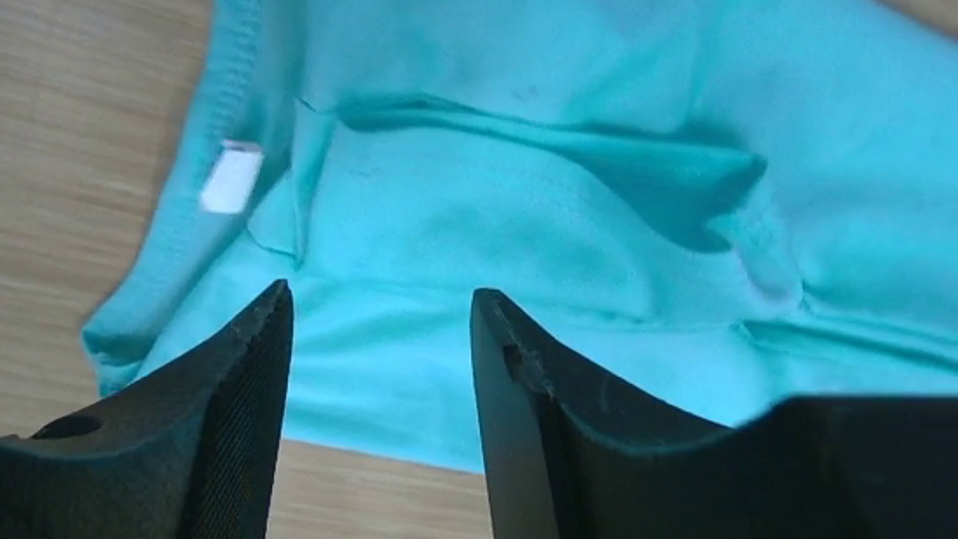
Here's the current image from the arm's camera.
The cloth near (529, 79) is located 3.0in from the end effector's fingertips.
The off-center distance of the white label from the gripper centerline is 1.8in to the left.
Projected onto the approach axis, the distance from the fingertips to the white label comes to 2.2in.
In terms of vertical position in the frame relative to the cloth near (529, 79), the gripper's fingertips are further down.
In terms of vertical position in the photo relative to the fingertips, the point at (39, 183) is further up.
